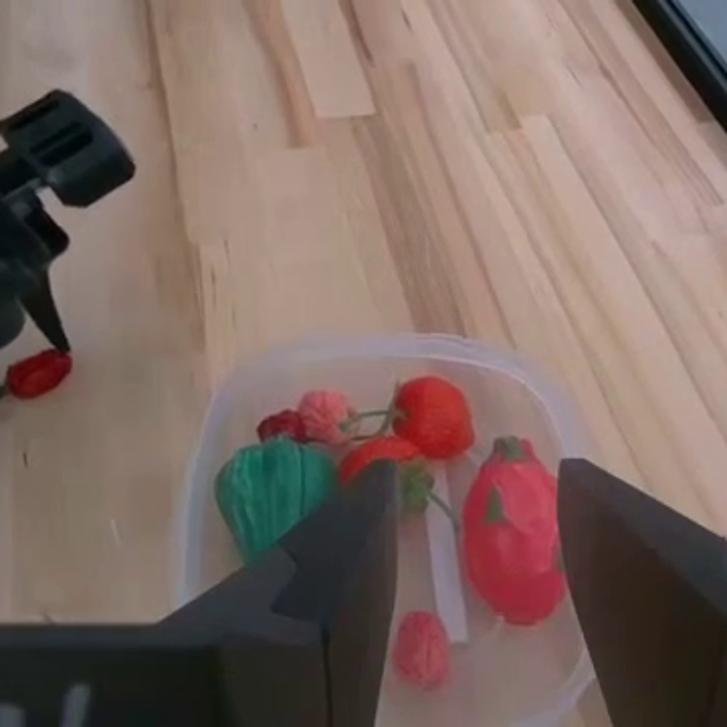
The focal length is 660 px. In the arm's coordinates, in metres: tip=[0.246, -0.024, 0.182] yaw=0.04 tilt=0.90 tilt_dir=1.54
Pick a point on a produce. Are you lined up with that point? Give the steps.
Produce: at (275, 483)
Spot straight below the gripper: (415, 640)
Error right in the picture ~ -0.058 m
Error up in the picture ~ 0.055 m
Picture right, in the arm's axes = (cos(yaw), sin(yaw)) = (cos(0.04), sin(0.04)) = (0.999, 0.040)
Picture up, in the arm's axes = (-sin(yaw), cos(yaw)) = (-0.040, 0.999)
Move = error right * picture right + error up * picture up = -0.058 * (0.999, 0.040) + 0.055 * (-0.040, 0.999) = (-0.060, 0.053) m
New position = tip + move = (0.246, -0.024) + (-0.060, 0.053) = (0.186, 0.029) m
Length of the move = sqrt((-0.060)**2 + 0.053**2) = 0.080 m
Lined up (within 0.02 m)? 0.080 >= 0.02, so no
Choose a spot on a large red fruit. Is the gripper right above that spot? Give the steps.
Large red fruit: at (433, 410)
Spot straight below the gripper: (415, 640)
Error right in the picture ~ 0.007 m
Error up in the picture ~ 0.096 m
Picture right, in the arm's axes = (cos(yaw), sin(yaw)) = (cos(0.04), sin(0.04)) = (0.999, 0.040)
Picture up, in the arm's axes = (-sin(yaw), cos(yaw)) = (-0.040, 0.999)
Move = error right * picture right + error up * picture up = 0.007 * (0.999, 0.040) + 0.096 * (-0.040, 0.999) = (0.003, 0.096) m
New position = tip + move = (0.246, -0.024) + (0.003, 0.096) = (0.249, 0.072) m
Length of the move = sqrt(0.003**2 + 0.096**2) = 0.096 m
Lined up (within 0.02 m)? 0.096 >= 0.02, so no
